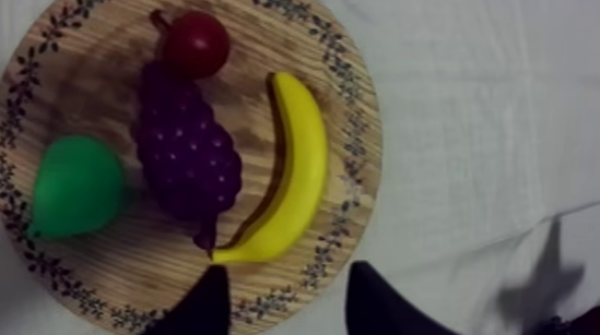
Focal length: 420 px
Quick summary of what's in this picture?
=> Toy-like fruit in purple, yellow, red and green sits on a round wooden board with a leafy border, on a white cloth, with dark gripper fingers at the bottom edge.
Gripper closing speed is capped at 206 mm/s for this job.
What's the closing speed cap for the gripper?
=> The gripper closing speed is capped at 206 mm/s.
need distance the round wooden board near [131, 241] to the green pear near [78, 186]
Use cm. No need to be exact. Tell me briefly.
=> Approximately 8 cm.
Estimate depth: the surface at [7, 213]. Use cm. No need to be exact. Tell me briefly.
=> Looks like 28 cm.
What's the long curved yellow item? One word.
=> Banana
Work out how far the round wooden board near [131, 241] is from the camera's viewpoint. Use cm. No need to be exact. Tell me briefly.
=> I'd estimate 32 cm.
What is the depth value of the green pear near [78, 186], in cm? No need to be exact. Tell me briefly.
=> 25 cm or so.
